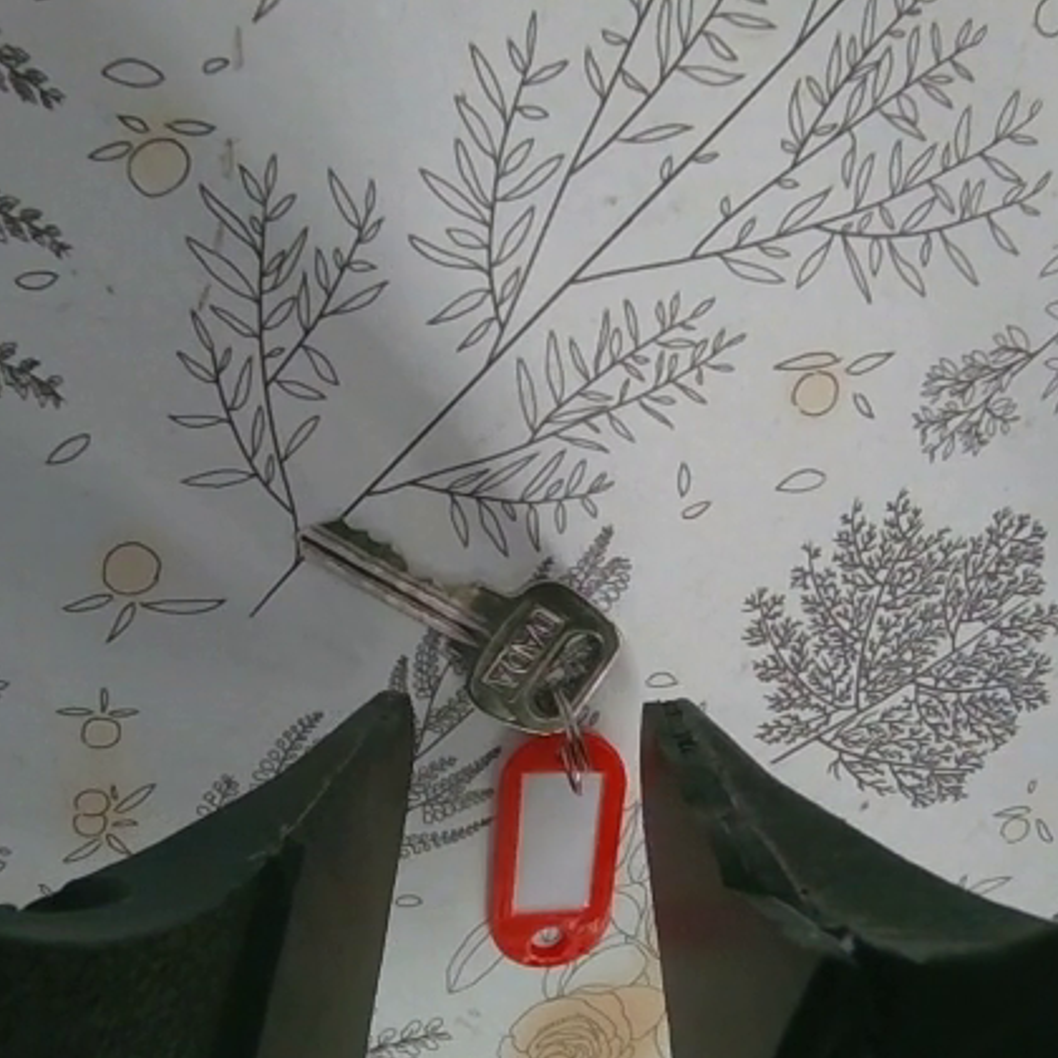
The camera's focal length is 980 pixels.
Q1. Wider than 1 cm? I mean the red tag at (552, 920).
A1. Yep.

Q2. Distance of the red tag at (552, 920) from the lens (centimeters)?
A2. 17.8

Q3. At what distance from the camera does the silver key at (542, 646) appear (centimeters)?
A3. 16.0

